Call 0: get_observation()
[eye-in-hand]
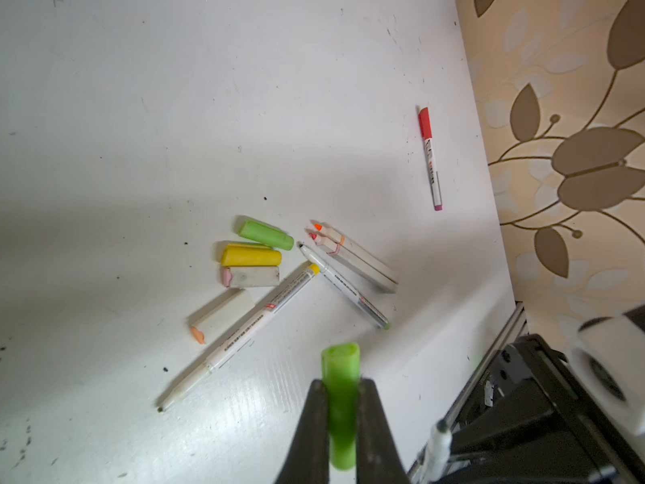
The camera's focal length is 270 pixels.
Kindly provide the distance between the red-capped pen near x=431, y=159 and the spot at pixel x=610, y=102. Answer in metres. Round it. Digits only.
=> 0.41
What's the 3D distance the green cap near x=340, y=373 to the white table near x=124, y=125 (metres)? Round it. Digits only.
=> 0.17
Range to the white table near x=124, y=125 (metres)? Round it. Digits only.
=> 0.16
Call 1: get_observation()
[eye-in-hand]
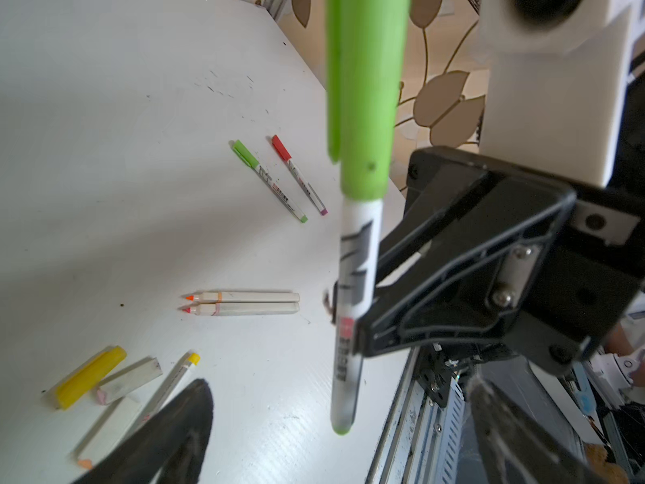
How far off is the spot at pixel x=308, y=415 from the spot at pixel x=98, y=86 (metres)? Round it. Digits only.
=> 0.40
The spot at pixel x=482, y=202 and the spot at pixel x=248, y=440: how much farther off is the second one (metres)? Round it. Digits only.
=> 0.15
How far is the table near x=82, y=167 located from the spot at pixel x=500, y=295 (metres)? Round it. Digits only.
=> 0.35
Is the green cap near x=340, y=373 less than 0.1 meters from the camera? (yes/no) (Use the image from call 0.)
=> Yes.
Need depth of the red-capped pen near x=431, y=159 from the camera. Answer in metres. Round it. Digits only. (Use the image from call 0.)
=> 0.39
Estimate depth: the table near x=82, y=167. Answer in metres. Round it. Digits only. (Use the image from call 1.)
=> 0.27
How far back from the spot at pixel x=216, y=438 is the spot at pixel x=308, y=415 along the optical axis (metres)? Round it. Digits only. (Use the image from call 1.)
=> 0.05
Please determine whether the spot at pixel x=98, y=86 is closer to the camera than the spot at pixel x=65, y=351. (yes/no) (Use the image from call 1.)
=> No.
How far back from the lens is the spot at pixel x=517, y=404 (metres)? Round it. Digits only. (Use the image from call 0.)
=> 0.15
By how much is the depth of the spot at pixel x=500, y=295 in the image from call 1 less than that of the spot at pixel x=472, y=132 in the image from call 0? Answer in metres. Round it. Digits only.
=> 0.43
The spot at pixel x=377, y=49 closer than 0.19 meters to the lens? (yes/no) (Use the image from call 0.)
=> No.
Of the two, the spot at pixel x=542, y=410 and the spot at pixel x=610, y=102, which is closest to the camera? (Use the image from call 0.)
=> spot at pixel x=542, y=410
